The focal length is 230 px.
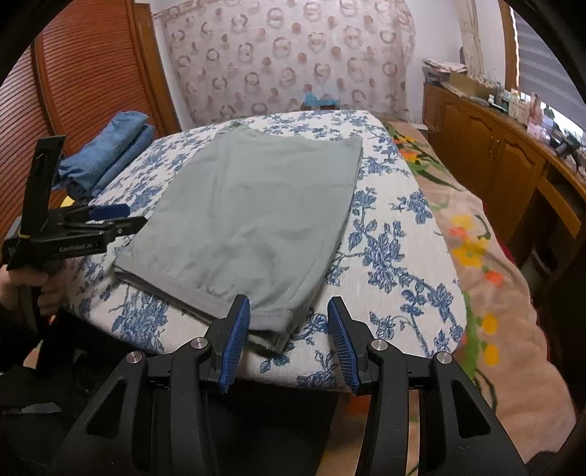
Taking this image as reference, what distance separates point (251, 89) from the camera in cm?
174.7

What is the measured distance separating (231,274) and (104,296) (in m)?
0.14

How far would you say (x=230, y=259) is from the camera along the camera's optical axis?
154 millimetres

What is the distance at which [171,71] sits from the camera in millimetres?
1572

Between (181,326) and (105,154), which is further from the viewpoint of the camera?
(105,154)

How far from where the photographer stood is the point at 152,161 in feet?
1.22

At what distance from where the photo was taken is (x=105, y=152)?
33.2 cm

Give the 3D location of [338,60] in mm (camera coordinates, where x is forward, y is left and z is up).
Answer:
(1444, -444, 1572)

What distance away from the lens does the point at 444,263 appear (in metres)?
0.14

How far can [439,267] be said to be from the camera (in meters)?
0.14

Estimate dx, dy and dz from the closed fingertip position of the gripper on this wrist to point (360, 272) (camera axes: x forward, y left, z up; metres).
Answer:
(0.018, -0.048, 0.016)

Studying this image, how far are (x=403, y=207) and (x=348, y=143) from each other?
0.14 m

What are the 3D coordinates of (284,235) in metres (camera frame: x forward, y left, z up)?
(0.171, 0.002, 0.006)

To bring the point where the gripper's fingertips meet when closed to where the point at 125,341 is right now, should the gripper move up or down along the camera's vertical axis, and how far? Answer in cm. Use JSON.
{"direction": "down", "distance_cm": 4.2}

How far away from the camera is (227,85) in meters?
1.72

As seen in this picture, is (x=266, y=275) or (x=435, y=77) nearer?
(x=266, y=275)

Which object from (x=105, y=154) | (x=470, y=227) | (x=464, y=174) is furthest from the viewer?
(x=464, y=174)

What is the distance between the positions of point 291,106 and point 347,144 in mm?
1934

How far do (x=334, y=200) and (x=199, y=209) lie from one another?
0.13m

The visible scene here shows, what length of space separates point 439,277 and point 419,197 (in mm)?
93

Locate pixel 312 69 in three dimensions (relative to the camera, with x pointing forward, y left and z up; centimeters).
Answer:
(155.1, -22.3, 151.9)

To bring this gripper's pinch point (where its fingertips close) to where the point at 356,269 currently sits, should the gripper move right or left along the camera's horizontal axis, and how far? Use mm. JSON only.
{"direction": "right", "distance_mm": 47}

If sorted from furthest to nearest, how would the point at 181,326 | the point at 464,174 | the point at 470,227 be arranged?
the point at 464,174, the point at 470,227, the point at 181,326

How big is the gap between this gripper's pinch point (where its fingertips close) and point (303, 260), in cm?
3.5

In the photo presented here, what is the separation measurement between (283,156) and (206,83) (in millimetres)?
2183

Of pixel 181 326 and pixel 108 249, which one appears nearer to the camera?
pixel 181 326

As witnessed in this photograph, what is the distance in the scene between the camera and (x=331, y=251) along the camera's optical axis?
156mm
